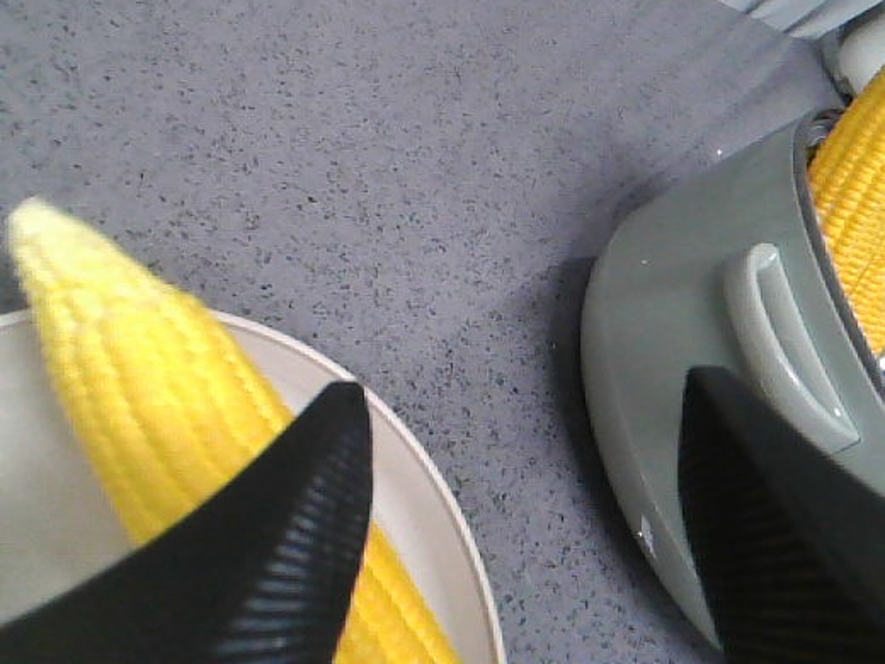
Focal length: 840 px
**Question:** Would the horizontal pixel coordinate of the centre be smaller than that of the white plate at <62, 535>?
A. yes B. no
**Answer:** B

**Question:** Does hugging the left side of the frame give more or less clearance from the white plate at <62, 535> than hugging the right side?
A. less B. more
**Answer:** A

